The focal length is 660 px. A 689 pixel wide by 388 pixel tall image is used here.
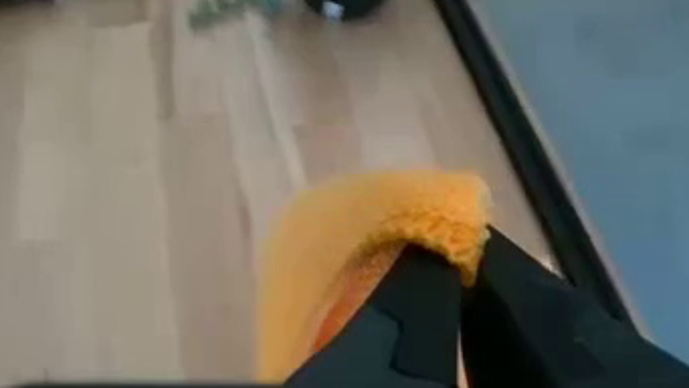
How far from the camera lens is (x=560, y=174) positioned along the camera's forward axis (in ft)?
1.448

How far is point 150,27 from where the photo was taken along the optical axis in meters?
0.532

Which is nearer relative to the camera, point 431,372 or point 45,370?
point 431,372

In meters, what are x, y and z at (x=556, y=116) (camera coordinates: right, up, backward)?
(0.511, 0.188, -1.549)

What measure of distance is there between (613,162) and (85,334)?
4.378 feet

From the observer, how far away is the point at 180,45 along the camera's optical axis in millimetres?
521

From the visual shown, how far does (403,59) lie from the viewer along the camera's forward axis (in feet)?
1.698

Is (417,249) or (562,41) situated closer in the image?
(417,249)

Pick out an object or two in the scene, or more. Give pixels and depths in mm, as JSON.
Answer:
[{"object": "orange towel", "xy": [411, 223], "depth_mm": 97}]

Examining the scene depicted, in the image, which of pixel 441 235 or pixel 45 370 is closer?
pixel 441 235

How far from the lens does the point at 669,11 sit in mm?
1778

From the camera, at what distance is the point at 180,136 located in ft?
1.551

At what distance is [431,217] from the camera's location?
0.320 feet

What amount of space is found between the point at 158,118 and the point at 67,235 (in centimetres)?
10.5

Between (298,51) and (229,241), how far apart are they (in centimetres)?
17.4

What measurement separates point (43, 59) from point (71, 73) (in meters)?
0.028

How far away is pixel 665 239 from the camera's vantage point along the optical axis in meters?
1.365

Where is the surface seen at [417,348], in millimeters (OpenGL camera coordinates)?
(7, -15, -65)
